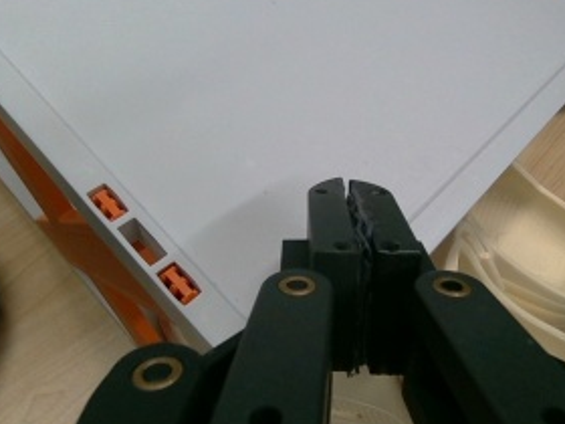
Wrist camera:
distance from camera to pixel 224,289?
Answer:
Pixel 224,289 is at a depth of 4 inches.
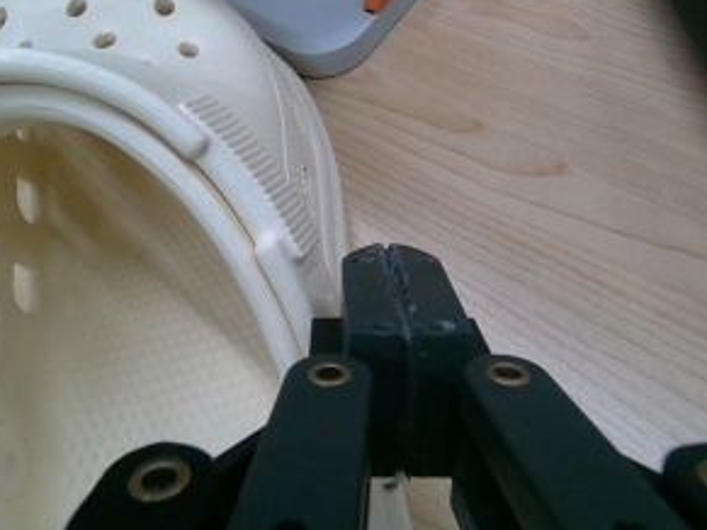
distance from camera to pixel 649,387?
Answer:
Pixel 649,387 is at a depth of 6 inches.
